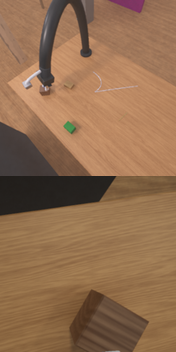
- Which lies at the greater depth: the block located at (106, 327) or point (143, 229)?
- Point (143, 229).
- Please estimate how far the block located at (106, 327) lies from point (149, 313).
- 0.086 m.
- Find the distance between point (72, 183) and the camera.
- 0.689 m.
- How far does point (85, 255) lie from the point of view of this shot?
- 0.203 m.
- Checking: how far is point (70, 296) from my camera right now?
- 0.197 m.
